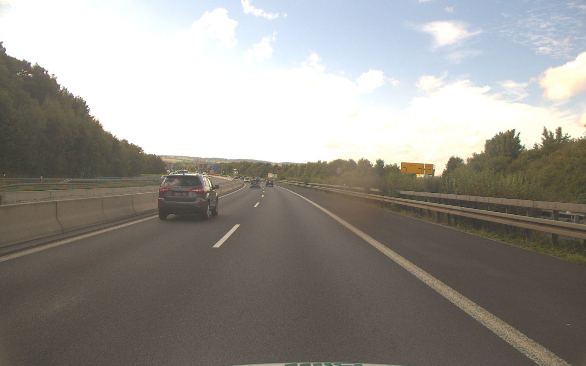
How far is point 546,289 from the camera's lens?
728cm

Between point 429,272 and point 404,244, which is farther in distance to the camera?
point 404,244

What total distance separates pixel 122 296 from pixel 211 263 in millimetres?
2889

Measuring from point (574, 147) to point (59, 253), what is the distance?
220 ft

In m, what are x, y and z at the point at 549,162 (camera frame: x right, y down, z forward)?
(35.06, -2.35, 68.57)

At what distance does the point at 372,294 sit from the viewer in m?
6.87

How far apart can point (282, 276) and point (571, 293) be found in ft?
14.1

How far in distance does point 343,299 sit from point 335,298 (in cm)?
13

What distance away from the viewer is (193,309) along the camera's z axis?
19.3ft

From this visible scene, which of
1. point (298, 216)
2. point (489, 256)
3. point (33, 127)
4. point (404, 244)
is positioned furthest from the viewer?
point (33, 127)

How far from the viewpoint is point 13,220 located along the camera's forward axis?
446 inches

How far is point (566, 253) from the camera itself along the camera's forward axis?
11.2 meters

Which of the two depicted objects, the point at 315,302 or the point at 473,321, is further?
the point at 315,302

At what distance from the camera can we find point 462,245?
40.6 feet

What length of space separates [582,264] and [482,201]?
741cm

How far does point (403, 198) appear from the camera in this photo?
29396 mm

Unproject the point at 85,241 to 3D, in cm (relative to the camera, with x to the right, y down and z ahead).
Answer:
(-520, 143, 1203)

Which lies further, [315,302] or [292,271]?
[292,271]

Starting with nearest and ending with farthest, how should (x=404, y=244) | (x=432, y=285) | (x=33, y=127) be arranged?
(x=432, y=285) < (x=404, y=244) < (x=33, y=127)

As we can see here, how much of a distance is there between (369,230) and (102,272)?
9575mm

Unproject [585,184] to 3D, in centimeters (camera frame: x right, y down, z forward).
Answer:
(3053, 39, 5232)

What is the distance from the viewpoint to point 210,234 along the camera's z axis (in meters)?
14.0

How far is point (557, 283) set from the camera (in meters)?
7.76
